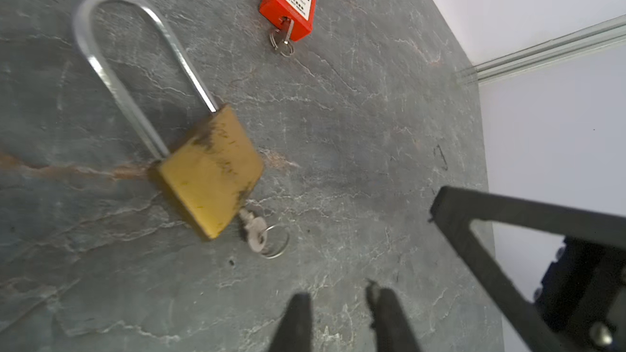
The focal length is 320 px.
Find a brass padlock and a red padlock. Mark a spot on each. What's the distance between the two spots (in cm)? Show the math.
Brass padlock: at (211, 172), depth ≈ 16.4 cm
Red padlock: at (287, 3), depth ≈ 23.9 cm
Gap across the image ≈ 11.1 cm
Depth gap = 23.9 - 16.4 = 7.5 cm
Distance = √(gap across the image² + depth gap²) = √(11.1² + 7.5²) = 13.4 cm
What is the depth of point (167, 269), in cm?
16.0
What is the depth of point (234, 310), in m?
0.182
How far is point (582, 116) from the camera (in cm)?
63.3
